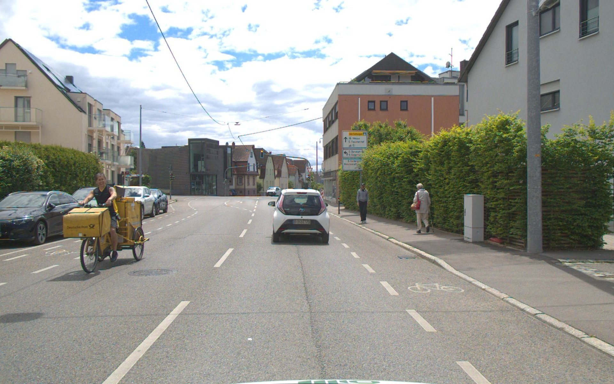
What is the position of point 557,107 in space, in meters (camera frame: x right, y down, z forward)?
(9.51, -2.99, 20.03)

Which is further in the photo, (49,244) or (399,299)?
(49,244)

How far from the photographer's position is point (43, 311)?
21.7ft

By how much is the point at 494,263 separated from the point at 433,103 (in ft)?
128

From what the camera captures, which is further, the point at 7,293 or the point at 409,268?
the point at 409,268

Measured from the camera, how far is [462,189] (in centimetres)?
1505

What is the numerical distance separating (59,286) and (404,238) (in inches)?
386

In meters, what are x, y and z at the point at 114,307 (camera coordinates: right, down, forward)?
(-2.57, 1.47, 6.73)

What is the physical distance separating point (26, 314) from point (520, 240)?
10.4 meters

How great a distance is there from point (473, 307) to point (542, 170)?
6.09 m

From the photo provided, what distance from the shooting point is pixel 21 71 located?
42.6 m

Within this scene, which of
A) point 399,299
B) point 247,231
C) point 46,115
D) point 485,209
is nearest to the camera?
point 399,299

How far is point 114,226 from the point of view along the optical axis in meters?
9.76

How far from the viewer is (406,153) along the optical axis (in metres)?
19.9

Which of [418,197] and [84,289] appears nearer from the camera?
[84,289]

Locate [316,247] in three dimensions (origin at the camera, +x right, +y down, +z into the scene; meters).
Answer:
(0.10, 1.49, 13.65)

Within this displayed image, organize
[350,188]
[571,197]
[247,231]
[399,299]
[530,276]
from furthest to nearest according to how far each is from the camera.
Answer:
[350,188]
[247,231]
[571,197]
[530,276]
[399,299]

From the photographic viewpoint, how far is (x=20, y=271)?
397 inches

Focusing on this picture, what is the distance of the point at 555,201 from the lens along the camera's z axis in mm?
11517

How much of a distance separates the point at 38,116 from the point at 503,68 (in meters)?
37.0

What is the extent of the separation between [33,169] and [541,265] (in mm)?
19669

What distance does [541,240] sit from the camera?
11152mm

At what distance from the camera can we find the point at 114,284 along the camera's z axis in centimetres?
831
